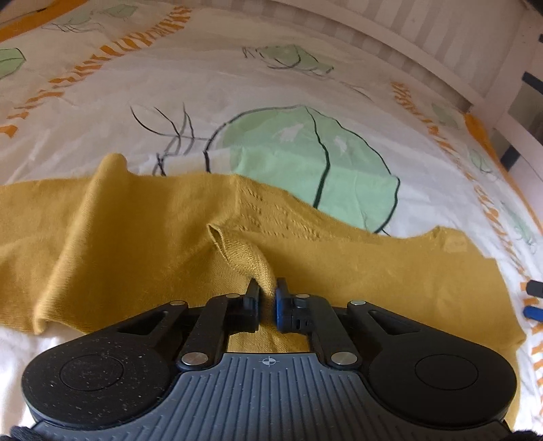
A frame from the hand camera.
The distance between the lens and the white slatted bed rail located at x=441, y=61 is 70 centimetres.
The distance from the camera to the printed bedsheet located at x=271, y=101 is 34 centimetres.
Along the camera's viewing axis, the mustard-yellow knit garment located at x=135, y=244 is 14 centimetres out.
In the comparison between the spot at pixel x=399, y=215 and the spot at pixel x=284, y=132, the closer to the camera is the spot at pixel x=399, y=215.
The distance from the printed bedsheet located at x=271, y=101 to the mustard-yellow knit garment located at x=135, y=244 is 30 centimetres.
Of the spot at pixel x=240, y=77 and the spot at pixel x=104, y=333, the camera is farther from the spot at pixel x=240, y=77.
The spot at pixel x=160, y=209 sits 17 centimetres from the camera.
